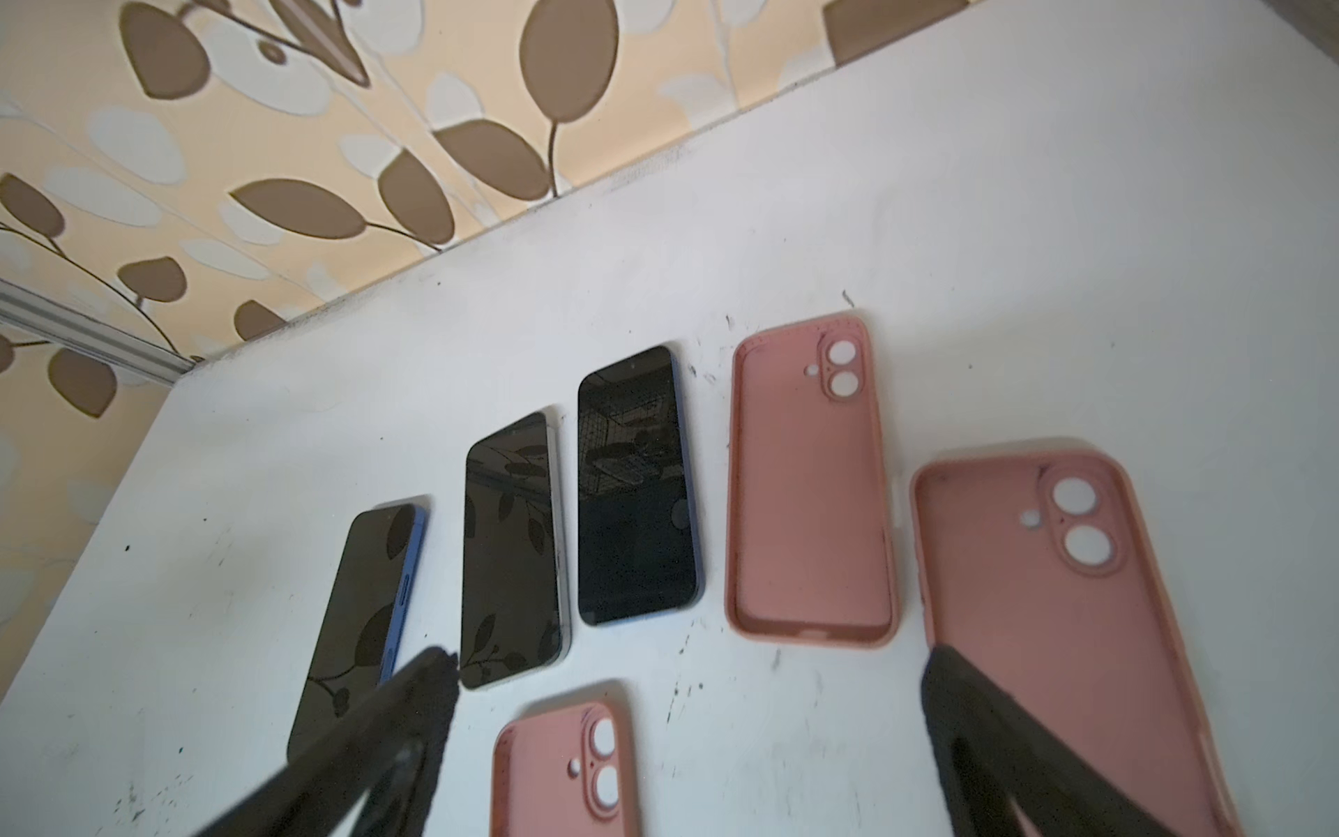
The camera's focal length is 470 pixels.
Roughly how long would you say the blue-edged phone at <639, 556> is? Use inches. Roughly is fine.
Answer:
6
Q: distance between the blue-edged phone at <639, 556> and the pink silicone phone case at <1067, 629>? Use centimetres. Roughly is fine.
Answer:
18
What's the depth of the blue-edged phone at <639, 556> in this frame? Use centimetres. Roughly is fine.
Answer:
25
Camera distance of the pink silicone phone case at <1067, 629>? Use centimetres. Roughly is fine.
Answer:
17
